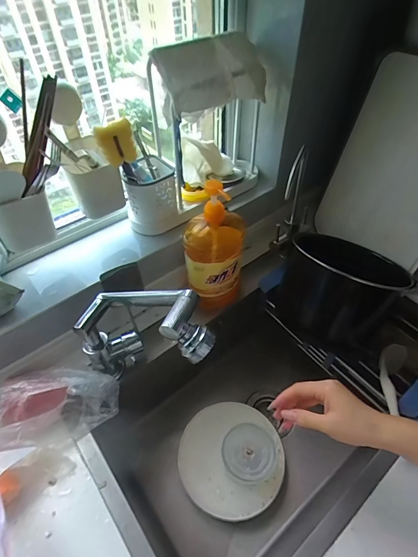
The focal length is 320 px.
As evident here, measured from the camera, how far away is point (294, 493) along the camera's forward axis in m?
0.634

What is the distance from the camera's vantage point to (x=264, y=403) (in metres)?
0.729

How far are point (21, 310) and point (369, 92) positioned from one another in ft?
2.369

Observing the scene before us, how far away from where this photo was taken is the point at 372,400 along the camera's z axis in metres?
0.601

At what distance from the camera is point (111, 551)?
0.434 m

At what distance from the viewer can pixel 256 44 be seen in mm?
564

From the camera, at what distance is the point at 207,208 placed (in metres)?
0.550

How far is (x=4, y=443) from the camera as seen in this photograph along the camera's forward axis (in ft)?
1.558

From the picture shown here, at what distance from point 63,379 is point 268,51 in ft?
2.103

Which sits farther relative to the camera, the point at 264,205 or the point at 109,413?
the point at 264,205

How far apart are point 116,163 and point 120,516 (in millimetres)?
515

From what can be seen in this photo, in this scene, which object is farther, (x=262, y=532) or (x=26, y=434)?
(x=262, y=532)

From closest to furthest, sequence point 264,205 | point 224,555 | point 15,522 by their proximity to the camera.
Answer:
point 15,522 < point 224,555 < point 264,205

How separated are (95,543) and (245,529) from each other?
0.952ft

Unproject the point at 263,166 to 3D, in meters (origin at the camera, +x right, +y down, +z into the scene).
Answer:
(0.124, -0.256, 0.740)

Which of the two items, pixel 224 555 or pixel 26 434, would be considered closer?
pixel 26 434

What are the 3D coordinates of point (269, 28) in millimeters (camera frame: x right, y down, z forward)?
(90, -370, 478)

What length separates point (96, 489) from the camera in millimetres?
476

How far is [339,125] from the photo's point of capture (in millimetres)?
738

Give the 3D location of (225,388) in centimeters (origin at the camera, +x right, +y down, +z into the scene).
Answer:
(3.9, 26.0, 76.8)

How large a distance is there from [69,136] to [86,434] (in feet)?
1.575

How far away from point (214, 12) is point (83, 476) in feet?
2.575

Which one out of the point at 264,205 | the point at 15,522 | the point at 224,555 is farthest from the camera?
the point at 264,205
